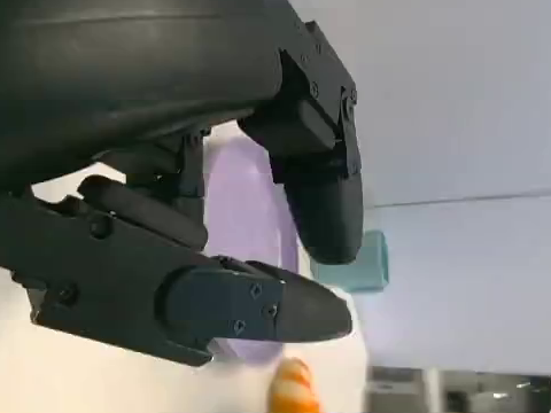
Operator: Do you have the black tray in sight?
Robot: No.
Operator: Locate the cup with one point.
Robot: x=371, y=262
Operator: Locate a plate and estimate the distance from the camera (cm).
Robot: x=249, y=204, 45.5 cm
